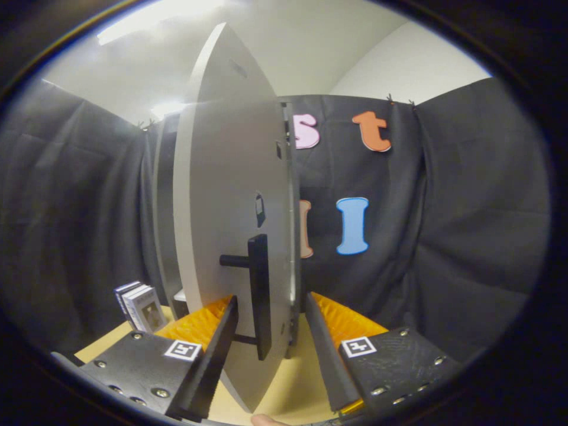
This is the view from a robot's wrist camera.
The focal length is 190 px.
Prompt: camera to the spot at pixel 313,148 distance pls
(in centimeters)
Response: 92.3 cm

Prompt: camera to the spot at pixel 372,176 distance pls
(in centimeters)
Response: 89.8 cm

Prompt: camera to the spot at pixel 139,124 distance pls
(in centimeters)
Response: 97.2 cm

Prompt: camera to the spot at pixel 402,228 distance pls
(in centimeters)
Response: 87.9 cm

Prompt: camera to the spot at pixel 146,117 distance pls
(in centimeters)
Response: 101.6 cm

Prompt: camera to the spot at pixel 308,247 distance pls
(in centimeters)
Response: 95.5 cm

